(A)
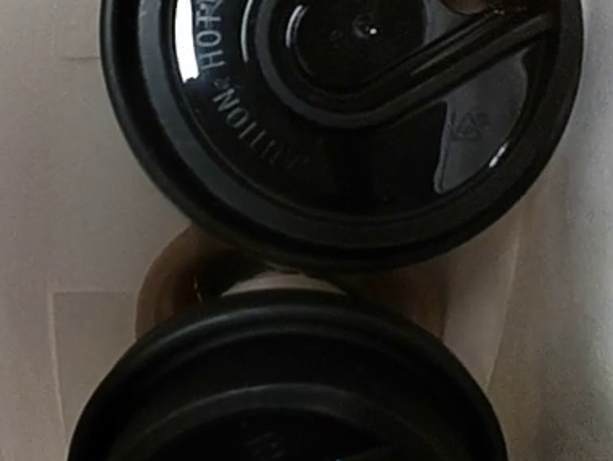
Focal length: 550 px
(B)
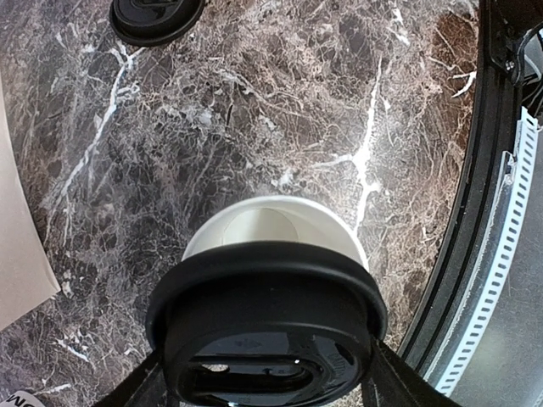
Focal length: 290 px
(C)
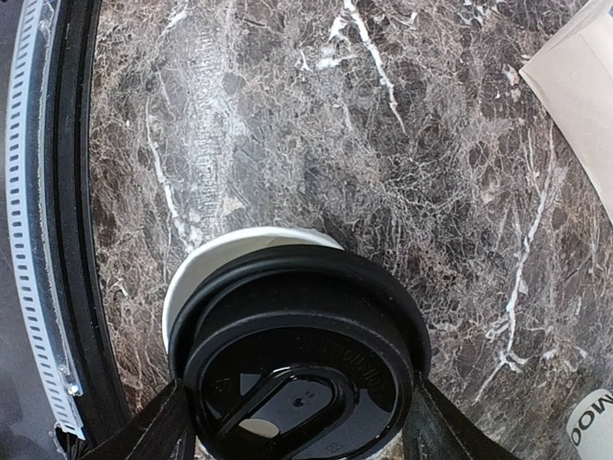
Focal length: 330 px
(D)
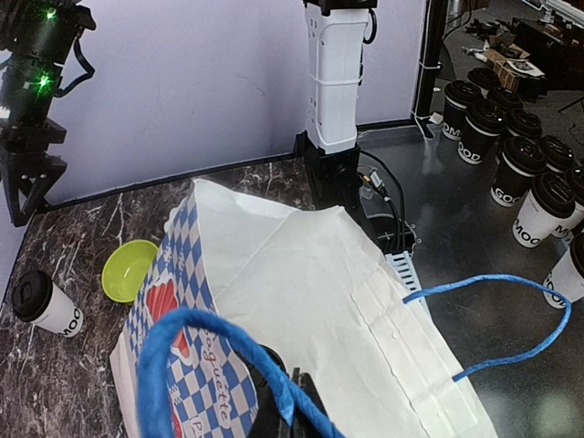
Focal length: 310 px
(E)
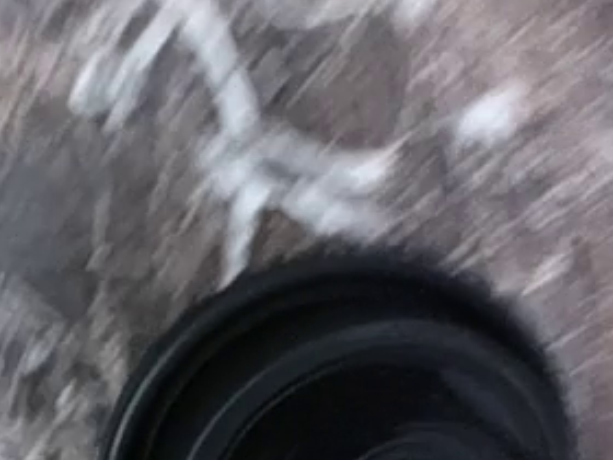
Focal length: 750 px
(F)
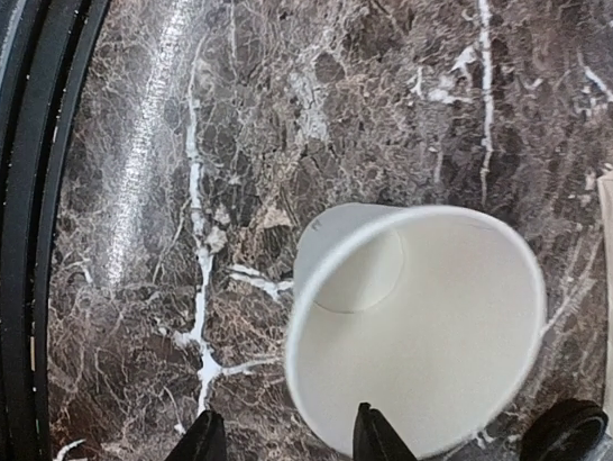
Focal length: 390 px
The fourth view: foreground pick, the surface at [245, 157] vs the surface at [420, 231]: surface at [420, 231]
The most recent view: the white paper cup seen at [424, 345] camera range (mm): 154
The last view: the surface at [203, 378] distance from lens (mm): 224
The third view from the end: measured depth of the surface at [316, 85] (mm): 342
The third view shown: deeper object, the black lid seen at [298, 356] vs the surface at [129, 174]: surface at [129, 174]
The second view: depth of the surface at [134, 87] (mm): 215
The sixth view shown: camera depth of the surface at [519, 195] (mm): 219
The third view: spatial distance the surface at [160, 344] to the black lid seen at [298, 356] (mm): 201
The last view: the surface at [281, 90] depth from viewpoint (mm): 191
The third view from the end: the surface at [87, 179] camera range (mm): 684
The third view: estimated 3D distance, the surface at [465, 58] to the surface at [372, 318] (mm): 203
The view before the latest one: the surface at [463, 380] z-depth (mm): 121
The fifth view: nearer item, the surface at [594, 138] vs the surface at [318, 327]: surface at [318, 327]
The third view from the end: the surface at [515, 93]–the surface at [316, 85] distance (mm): 530
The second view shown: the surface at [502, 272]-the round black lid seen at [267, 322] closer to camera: round black lid seen at [267, 322]
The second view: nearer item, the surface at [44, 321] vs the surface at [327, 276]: surface at [327, 276]
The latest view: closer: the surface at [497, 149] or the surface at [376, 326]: surface at [376, 326]
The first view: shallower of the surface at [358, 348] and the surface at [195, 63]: surface at [358, 348]
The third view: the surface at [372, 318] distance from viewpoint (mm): 81
